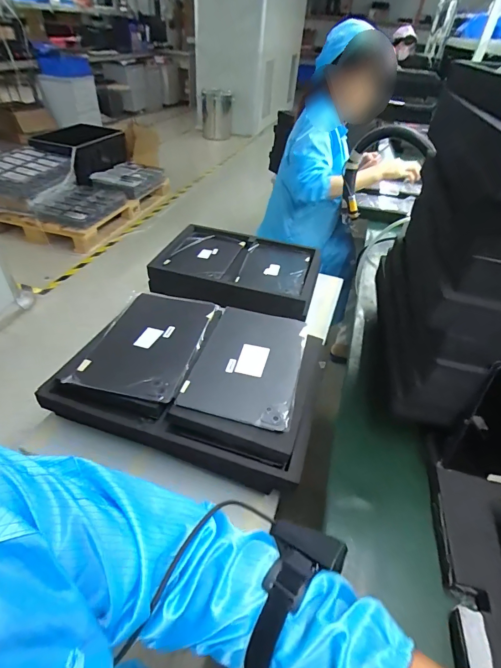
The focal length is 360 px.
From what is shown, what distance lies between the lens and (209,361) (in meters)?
0.594

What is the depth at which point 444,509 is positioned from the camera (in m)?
0.431

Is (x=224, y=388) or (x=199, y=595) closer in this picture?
(x=199, y=595)

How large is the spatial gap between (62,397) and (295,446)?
35.8 centimetres

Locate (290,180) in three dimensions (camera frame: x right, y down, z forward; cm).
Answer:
(12.5, -47.4, 111.1)

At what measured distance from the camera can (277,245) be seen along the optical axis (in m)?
1.067

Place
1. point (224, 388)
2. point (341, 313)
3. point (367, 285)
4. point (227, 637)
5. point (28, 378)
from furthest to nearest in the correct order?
point (28, 378), point (341, 313), point (367, 285), point (224, 388), point (227, 637)

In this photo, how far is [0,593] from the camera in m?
0.193

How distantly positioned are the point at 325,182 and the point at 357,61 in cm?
48.6

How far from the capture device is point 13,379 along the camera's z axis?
1.592 m

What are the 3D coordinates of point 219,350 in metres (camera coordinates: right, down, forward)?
(-0.053, 0.028, 0.611)

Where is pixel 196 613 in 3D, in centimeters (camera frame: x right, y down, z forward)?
(-4.7, 24.4, 31.2)

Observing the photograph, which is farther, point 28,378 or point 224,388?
point 28,378

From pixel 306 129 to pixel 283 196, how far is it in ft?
0.651

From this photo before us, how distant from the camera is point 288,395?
55.6 cm

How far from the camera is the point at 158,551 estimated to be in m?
0.301

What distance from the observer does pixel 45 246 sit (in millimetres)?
2014

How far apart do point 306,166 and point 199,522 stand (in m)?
0.995

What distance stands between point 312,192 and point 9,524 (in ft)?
3.544

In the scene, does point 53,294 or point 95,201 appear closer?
point 53,294

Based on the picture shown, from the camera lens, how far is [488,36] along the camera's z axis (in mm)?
1607

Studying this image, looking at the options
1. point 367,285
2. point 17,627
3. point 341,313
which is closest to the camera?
point 17,627

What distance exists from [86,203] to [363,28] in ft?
5.171
